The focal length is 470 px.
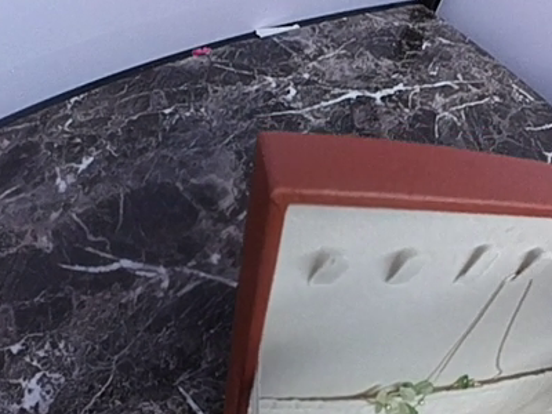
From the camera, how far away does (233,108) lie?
44.9 centimetres

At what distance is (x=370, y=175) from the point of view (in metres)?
0.108

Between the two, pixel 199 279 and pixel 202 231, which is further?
pixel 202 231

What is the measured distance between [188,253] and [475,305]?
226 mm

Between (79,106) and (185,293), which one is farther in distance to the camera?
(79,106)

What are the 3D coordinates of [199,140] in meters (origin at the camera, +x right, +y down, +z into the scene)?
(-0.068, -0.060, 0.415)

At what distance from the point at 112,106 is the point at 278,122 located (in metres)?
0.158

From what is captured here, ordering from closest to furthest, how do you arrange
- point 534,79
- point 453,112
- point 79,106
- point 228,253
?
point 228,253 < point 79,106 < point 453,112 < point 534,79

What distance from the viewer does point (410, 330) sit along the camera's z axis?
0.168m

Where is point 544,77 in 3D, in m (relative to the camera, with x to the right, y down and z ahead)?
(0.426, -0.216, 0.660)

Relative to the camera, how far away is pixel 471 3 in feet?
2.340

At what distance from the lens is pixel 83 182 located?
0.363 metres

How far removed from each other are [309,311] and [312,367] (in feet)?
0.110

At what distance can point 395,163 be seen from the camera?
113 mm

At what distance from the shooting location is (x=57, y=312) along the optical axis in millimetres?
293

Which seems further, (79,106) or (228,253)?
(79,106)

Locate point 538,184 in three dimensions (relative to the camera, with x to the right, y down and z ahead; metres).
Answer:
(0.074, -0.008, 0.120)

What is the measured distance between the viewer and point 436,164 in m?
0.117

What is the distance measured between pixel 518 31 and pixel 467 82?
20.6 centimetres

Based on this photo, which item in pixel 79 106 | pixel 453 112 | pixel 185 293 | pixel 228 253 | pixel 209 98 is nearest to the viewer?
pixel 185 293

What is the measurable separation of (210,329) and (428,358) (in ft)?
0.547

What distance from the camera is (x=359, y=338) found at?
0.165 meters

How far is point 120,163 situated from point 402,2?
22.86 inches
